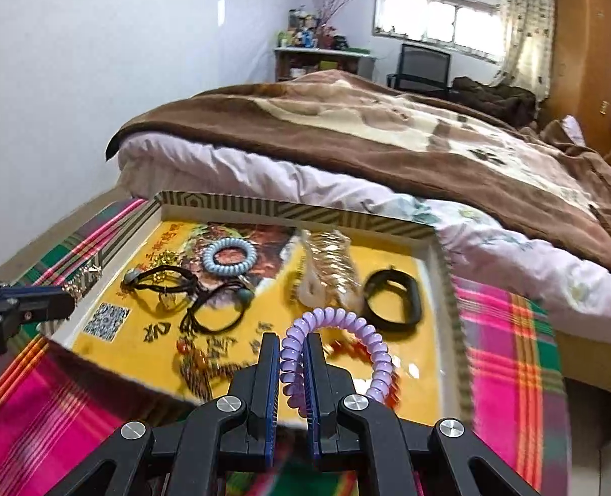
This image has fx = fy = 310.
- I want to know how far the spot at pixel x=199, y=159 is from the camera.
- Around 63.9 centimeters.
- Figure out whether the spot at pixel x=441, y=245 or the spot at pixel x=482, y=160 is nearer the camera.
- The spot at pixel x=441, y=245 is nearer the lens.
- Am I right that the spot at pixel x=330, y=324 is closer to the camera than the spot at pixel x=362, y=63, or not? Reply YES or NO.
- YES
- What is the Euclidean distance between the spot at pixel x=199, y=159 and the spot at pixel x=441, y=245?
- Just about 54.4 centimeters.
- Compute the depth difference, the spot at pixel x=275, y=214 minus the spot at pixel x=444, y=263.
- The spot at pixel x=275, y=214 sits 7.0 centimeters further back.
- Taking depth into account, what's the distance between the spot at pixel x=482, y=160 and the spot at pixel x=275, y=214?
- The distance is about 78.1 centimeters.
